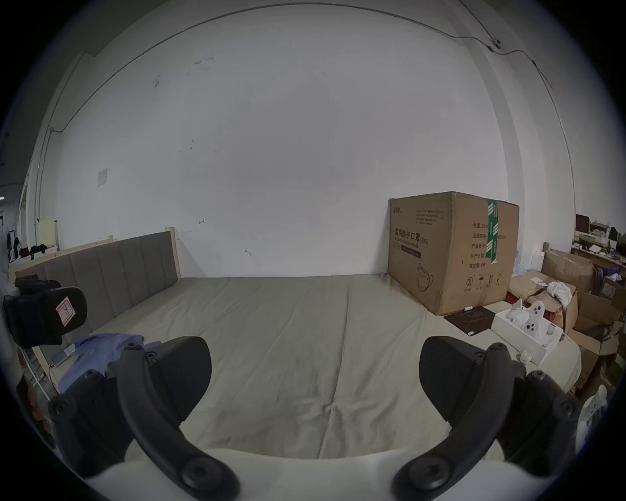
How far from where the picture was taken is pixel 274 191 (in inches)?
43.35

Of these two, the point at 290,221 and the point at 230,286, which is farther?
the point at 290,221

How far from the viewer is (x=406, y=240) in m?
0.94

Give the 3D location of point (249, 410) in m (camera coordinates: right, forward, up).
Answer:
(-0.135, 0.291, -0.342)

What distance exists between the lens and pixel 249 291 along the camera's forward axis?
0.96 m

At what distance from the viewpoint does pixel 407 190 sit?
111.3cm

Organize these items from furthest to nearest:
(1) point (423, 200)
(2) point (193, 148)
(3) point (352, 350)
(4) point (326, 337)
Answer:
(2) point (193, 148) → (1) point (423, 200) → (4) point (326, 337) → (3) point (352, 350)

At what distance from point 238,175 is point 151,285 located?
87.3cm

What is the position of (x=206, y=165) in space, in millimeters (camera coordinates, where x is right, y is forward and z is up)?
(-713, 1046, 568)

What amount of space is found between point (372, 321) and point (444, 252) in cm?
38.6

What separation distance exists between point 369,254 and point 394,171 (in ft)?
1.88

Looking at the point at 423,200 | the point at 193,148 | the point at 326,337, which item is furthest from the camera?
the point at 193,148

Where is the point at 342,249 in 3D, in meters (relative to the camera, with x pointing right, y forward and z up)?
(0.185, 1.184, 0.005)

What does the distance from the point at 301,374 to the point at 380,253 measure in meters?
0.96

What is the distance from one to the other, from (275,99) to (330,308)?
1304 mm

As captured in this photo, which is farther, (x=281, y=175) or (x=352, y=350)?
(x=281, y=175)

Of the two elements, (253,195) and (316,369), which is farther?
(253,195)

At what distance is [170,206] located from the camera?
1084 mm

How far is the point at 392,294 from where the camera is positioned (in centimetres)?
86.6

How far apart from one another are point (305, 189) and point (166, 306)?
3.317 ft

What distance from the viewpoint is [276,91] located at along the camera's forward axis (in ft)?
3.14

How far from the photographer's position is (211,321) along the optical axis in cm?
63.7

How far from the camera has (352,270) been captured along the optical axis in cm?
121.3
